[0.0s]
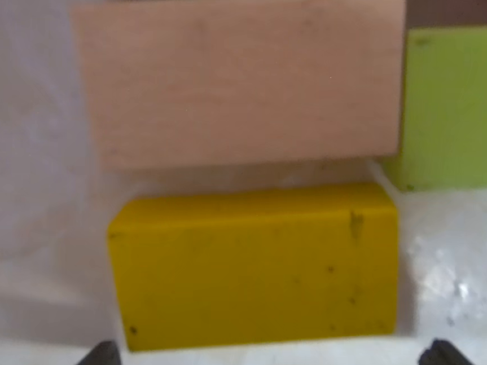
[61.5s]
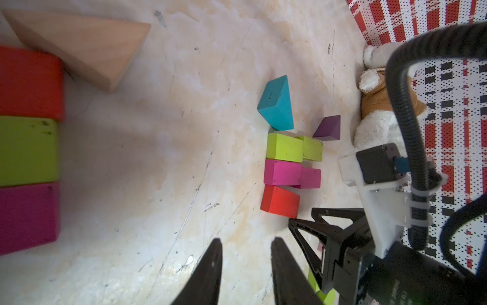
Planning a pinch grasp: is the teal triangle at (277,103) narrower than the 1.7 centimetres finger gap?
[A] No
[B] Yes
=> A
